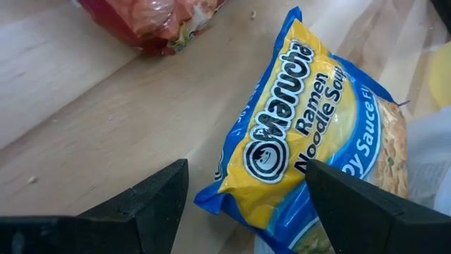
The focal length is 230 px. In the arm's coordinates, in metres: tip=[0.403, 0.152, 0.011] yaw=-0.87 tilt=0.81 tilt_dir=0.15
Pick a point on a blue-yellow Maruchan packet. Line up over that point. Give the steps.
Blue-yellow Maruchan packet: at (309, 141)
Going straight down, the gripper lands at: (248, 168)
Gap right in the picture ≈ 0.016 m
Gap up in the picture ≈ 0.011 m
Picture right, in the arm's axes = (cos(yaw), sin(yaw)) = (cos(-0.87), sin(-0.87)) = (0.645, -0.764)
Picture up, in the arm's axes = (-sin(yaw), cos(yaw)) = (0.764, 0.645)
Move = gap right × picture right + gap up × picture up = 0.016 × (0.645, -0.764) + 0.011 × (0.764, 0.645) = (0.019, -0.005) m
Goal = tip + move = (0.403, 0.152) + (0.019, -0.005) = (0.422, 0.147) m
Distance to move = √(0.019² + (-0.005)²) = 0.01965 m
Lined up before moving (within 0.02 m)? 0.01965 < 0.02, so yes
